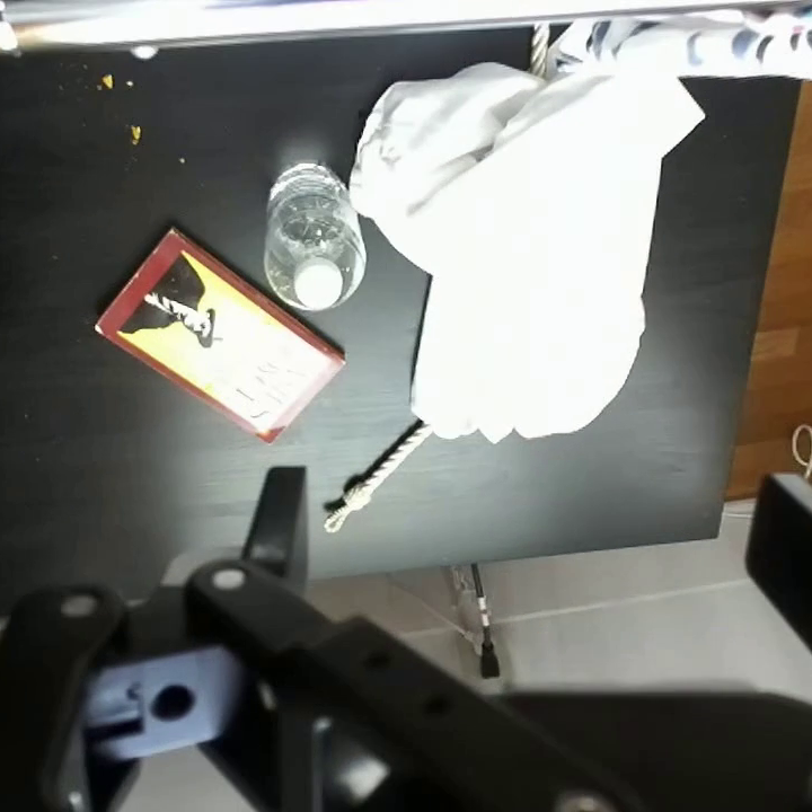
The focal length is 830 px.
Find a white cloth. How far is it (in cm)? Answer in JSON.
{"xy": [505, 173], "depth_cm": 60.4}
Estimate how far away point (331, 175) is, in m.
0.628
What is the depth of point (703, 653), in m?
1.168
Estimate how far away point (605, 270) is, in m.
0.631
